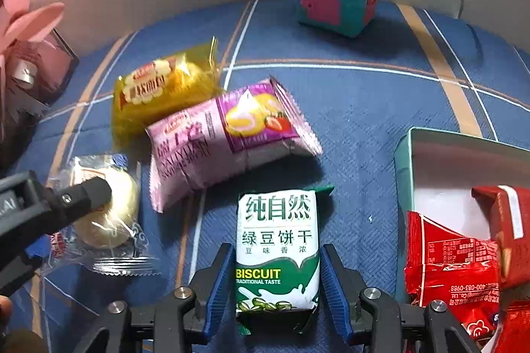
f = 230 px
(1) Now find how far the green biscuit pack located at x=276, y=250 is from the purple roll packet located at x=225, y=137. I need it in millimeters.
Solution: The real-world distance between the purple roll packet located at x=225, y=137 and the green biscuit pack located at x=276, y=250 is approximately 65 millimeters.
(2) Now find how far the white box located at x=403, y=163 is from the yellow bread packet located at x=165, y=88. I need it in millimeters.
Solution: The real-world distance between the yellow bread packet located at x=165, y=88 and the white box located at x=403, y=163 is approximately 157 millimeters.
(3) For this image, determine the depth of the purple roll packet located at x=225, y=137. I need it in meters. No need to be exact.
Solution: The camera sees the purple roll packet located at x=225, y=137 at a depth of 0.12 meters.
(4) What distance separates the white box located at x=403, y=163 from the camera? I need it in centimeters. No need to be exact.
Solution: The depth of the white box located at x=403, y=163 is 12 centimeters.
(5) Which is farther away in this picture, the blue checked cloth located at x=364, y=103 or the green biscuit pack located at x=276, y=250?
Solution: In this photo, of the blue checked cloth located at x=364, y=103 and the green biscuit pack located at x=276, y=250, the more distant one is the blue checked cloth.
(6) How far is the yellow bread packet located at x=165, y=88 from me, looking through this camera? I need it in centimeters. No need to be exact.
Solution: From the viewpoint of this photo, the yellow bread packet located at x=165, y=88 is 13 centimeters away.
